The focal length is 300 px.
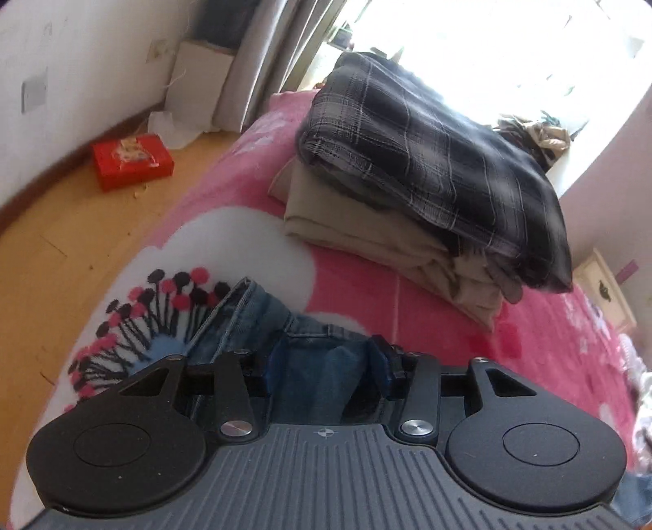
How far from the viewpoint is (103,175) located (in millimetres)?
613

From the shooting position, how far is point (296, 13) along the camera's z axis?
0.786m

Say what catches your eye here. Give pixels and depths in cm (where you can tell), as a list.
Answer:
- red box (131, 161): 68.9 cm
- wooden floor (82, 228): 55.6 cm
- pale nightstand (607, 294)
- waistband (253, 310): 14.8 cm
- dark plaid garment (428, 155): 16.5 cm

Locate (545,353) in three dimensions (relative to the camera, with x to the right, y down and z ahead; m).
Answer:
(0.265, 0.109, 0.295)

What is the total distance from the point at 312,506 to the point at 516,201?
0.674ft

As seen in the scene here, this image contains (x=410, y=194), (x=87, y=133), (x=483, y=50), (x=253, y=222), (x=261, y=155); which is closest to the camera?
(x=410, y=194)

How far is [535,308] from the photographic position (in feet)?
1.127

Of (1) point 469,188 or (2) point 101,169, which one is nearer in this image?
(1) point 469,188

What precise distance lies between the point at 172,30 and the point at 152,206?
2.028ft

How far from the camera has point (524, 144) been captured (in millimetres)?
1511

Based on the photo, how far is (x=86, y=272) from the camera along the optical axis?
510 millimetres

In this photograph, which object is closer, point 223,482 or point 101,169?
point 223,482

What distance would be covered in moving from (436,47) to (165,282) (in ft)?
7.785

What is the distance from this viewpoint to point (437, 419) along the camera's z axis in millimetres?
63

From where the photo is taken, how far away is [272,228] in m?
0.197

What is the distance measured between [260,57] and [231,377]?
1054 millimetres

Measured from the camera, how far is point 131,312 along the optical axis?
132mm

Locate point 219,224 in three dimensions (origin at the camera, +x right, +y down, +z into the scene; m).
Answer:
(-0.073, -0.026, 0.186)
